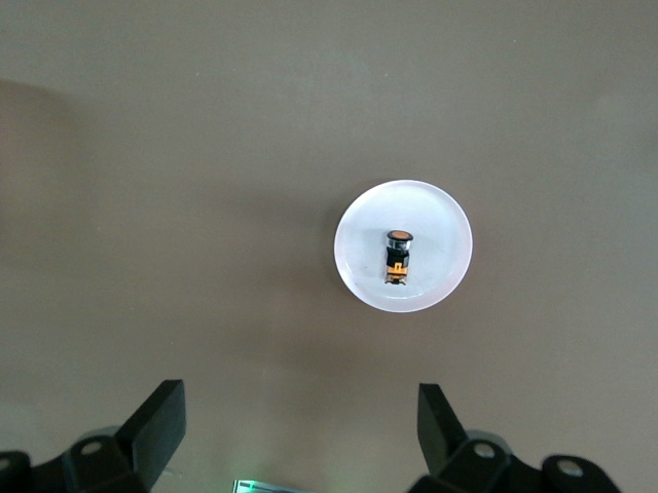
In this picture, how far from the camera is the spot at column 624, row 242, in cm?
That's 54.0 cm.
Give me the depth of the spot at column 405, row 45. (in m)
Maybe 0.490 m.
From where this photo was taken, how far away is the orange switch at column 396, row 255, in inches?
I'd estimate 20.4 in.
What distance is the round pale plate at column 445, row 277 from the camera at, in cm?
I'd say 55.4 cm.
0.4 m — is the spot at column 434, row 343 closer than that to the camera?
No.
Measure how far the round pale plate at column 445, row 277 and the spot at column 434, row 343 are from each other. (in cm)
roughly 10.7 cm
